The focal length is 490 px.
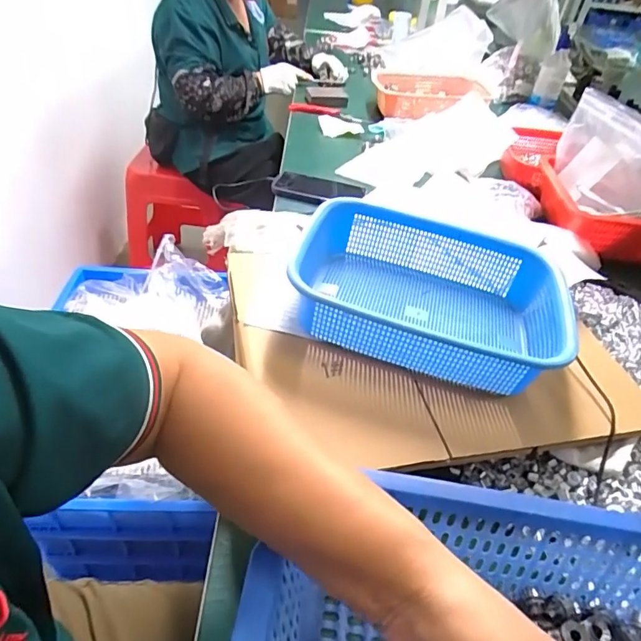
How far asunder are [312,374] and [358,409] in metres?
0.060

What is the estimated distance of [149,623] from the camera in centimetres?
46.8

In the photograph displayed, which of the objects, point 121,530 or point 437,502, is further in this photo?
point 121,530

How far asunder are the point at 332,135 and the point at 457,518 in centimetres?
92.3

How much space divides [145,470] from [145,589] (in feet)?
1.163

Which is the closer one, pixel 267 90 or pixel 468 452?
pixel 468 452

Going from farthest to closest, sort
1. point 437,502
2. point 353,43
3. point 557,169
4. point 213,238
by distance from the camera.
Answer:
point 353,43 > point 557,169 > point 213,238 > point 437,502

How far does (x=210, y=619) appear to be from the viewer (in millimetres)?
372

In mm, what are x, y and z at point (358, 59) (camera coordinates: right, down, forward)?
(109, -758, 1410)

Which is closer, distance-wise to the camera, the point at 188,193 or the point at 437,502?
the point at 437,502

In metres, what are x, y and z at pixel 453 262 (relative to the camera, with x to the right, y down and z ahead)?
(0.168, -0.072, 0.610)

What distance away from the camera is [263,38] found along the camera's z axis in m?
1.463

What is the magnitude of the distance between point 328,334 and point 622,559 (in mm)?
302

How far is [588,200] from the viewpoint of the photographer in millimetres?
798

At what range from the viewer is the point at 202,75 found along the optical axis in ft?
3.998

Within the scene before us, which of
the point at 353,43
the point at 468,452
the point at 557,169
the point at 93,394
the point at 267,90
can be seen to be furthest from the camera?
the point at 353,43

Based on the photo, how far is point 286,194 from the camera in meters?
0.883

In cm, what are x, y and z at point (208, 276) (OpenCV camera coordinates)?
(-27.5, -10.8, 119.7)

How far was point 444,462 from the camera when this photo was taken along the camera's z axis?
0.431 meters

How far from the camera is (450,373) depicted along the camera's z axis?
48.2cm

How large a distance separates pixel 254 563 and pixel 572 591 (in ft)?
0.838

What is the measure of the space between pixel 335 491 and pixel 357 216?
387mm

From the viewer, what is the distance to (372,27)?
166.8cm
